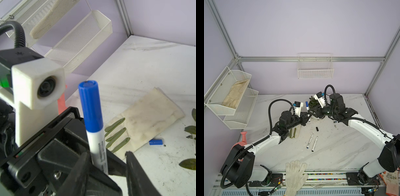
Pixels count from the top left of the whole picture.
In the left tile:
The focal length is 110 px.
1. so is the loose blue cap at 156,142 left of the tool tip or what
no
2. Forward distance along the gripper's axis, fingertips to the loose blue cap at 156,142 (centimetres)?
roughly 15.5 centimetres
